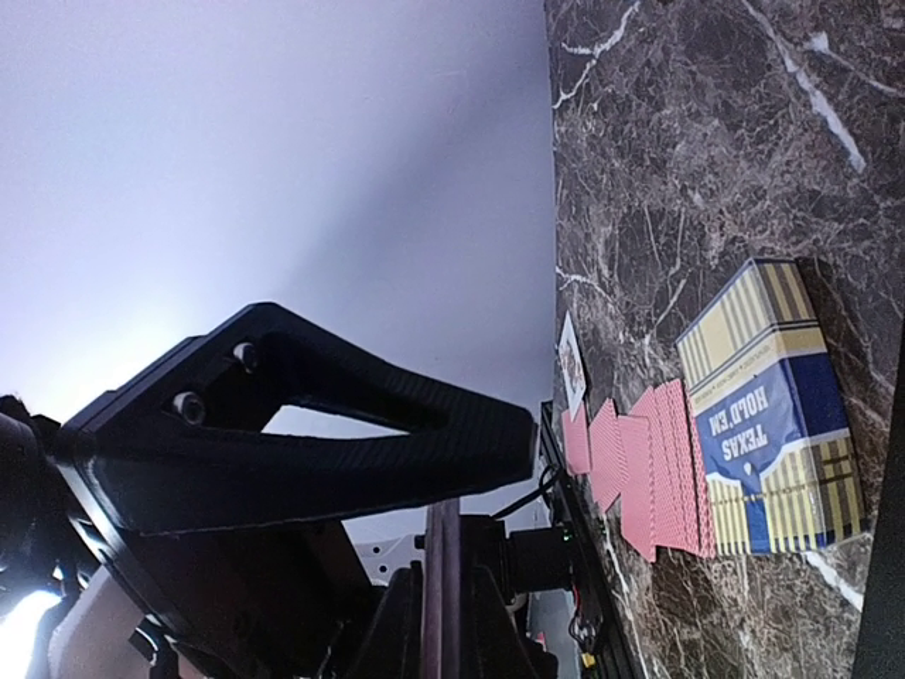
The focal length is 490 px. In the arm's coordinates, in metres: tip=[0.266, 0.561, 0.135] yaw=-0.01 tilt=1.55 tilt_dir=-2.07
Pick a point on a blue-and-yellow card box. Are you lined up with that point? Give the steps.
Blue-and-yellow card box: at (784, 487)
Where the gripper would land if lowered straight down: (441, 586)
Error right in the picture ≈ -0.005 m, ignoring height (the point only appears right of the landing spot because of the viewpoint)
Error up in the picture ≈ -0.022 m, ignoring height (the point only appears above the landing spot because of the viewpoint)
Picture right, in the arm's axes = (cos(yaw), sin(yaw)) = (cos(-0.01), sin(-0.01)) = (1.000, -0.010)
Picture up, in the arm's axes = (-sin(yaw), cos(yaw)) = (0.010, 1.000)
Move = error right · picture right + error up · picture up = -0.005 · (1.000, -0.010) + (-0.022) · (0.010, 1.000) = (-0.005, -0.022) m
Target = tip + move = (0.266, 0.561) + (-0.005, -0.022) = (0.261, 0.539) m
Length of the move = √((-0.005)² + (-0.022)²) = 0.023 m
Lined up (within 0.02 m)? 0.023 ≥ 0.02, so no
